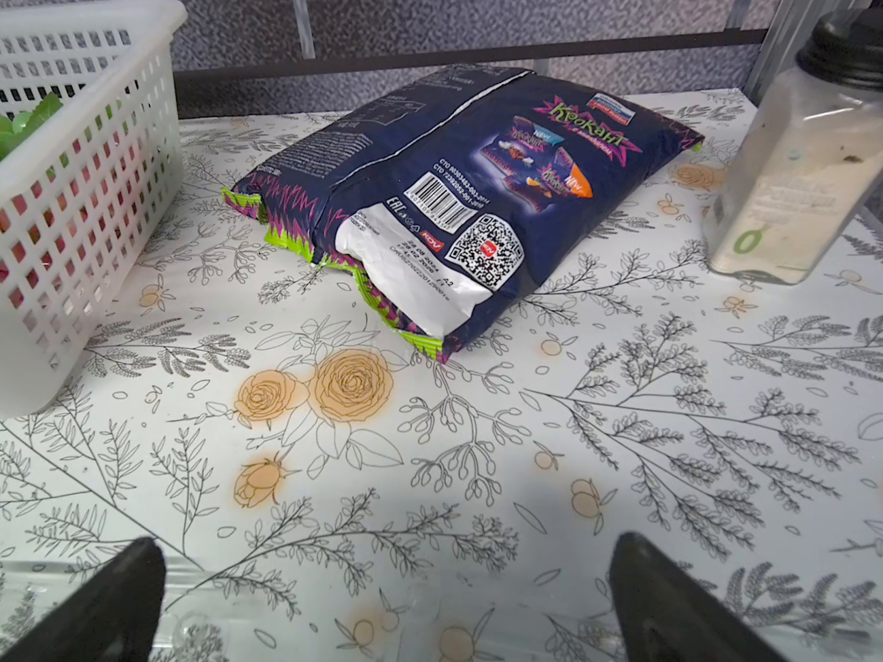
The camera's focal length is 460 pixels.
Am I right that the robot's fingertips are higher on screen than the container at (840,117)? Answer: no
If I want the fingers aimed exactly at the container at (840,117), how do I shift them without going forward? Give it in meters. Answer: right 0.185, up 0.067
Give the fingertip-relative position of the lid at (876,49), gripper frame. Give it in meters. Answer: right 0.186, up 0.090, forward 0.133
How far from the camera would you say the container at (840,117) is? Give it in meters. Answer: 0.185
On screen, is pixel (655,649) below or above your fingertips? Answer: below
